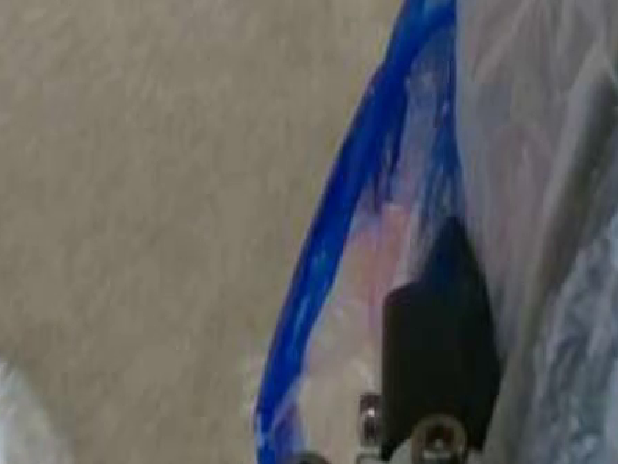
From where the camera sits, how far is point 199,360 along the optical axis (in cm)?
47.3

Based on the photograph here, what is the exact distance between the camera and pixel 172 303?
1.543 ft

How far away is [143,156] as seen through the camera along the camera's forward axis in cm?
46.9

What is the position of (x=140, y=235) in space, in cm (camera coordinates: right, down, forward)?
(-10.8, 0.2, 46.8)

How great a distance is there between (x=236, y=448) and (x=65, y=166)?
0.18 meters

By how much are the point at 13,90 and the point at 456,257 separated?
1.258 feet

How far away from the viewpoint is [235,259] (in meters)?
0.48

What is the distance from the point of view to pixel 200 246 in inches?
18.64

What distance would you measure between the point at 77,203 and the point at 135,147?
0.04m

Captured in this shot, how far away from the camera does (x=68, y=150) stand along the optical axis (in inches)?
18.15

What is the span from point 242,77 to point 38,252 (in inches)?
6.13

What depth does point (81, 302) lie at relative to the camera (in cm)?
46.1

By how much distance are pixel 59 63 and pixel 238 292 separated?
0.514 feet

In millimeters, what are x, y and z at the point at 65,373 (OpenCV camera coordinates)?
(-153, 68, 457)

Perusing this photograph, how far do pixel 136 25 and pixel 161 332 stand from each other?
6.00 inches

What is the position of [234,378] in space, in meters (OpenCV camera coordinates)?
(-0.050, 0.076, 0.477)

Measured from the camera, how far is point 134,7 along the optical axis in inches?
18.50

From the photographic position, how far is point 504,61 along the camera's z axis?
0.13 metres
